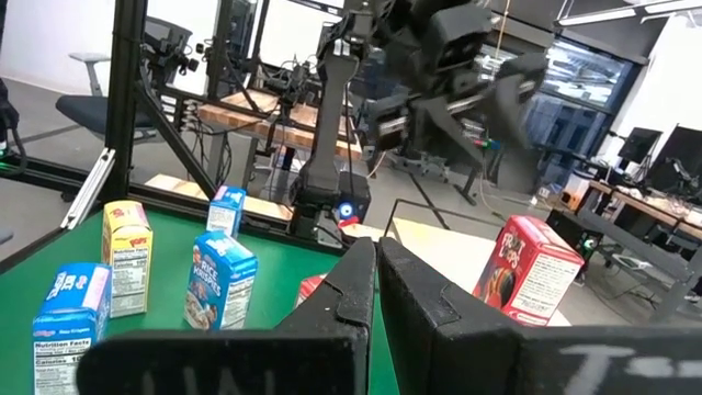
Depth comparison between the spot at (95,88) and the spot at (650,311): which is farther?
the spot at (650,311)
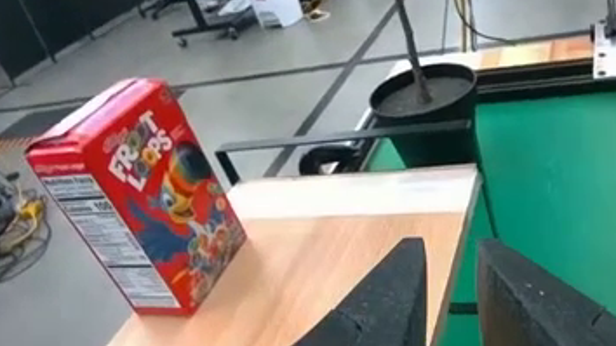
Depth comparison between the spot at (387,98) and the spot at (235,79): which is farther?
the spot at (235,79)
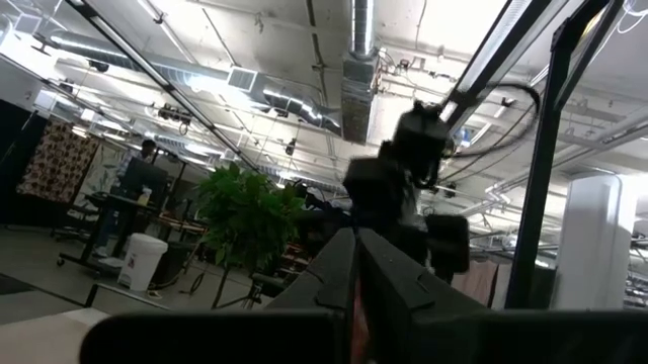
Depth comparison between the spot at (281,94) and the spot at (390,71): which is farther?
the spot at (281,94)
